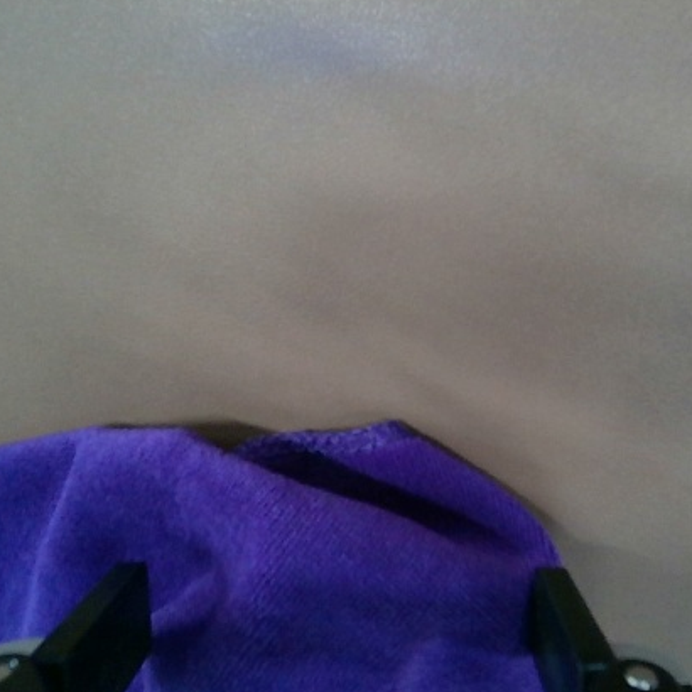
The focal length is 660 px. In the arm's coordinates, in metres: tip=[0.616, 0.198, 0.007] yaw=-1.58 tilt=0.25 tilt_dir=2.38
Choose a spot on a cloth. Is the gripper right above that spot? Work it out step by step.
Cloth: pixel (270, 527)
Spot straight below the gripper: (347, 579)
Offset right in the image ≈ -0.011 m
Offset up in the image ≈ 0.027 m
Image right, in the arm's axes = (cos(yaw), sin(yaw)) = (cos(-1.58), sin(-1.58)) = (-0.009, -1.000)
Image up, in the arm's axes = (-sin(yaw), cos(yaw)) = (1.000, -0.009)
Move = offset right * image right + offset up * image up = -0.011 * (-0.009, -1.000) + 0.027 * (1.000, -0.009) = (0.027, 0.011) m
New position = tip + move = (0.616, 0.198) + (0.027, 0.011) = (0.643, 0.209) m
Length of the move = sqrt(0.027^2 + 0.011^2) = 0.029 m
Lined up (within 0.02 m)? 0.029 >= 0.02, so no
